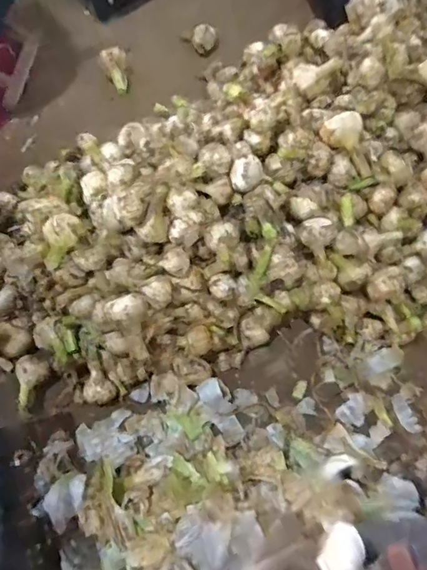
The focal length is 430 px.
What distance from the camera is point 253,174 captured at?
2.093ft

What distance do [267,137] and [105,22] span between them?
27.09 inches

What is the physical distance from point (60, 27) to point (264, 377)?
0.963m

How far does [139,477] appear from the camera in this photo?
23.64 inches

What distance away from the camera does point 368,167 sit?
26.28 inches

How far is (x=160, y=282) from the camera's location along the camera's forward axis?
63.0 cm

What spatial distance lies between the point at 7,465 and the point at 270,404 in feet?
1.285

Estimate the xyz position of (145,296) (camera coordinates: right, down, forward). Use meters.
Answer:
(-0.098, 0.016, 0.620)

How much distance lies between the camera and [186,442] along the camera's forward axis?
64.1 centimetres

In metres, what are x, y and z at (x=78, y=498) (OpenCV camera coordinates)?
(-0.177, 0.279, 0.567)

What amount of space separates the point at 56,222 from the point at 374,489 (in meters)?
0.585

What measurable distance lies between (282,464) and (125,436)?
0.235 metres

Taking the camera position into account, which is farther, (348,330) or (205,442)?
(348,330)

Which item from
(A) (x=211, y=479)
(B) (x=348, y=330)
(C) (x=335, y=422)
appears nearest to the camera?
(A) (x=211, y=479)

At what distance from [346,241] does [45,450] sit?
0.547 meters

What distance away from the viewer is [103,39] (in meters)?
1.108

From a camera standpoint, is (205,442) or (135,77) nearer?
(205,442)

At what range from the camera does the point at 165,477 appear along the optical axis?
57.7 centimetres

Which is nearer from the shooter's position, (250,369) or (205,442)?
(205,442)

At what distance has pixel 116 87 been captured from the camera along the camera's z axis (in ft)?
3.249

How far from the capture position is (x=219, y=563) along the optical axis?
51.6cm

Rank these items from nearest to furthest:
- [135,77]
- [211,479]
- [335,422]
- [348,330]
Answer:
[211,479]
[335,422]
[348,330]
[135,77]

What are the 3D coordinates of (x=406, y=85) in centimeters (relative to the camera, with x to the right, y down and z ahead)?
(32.2, -33.1, 72.3)
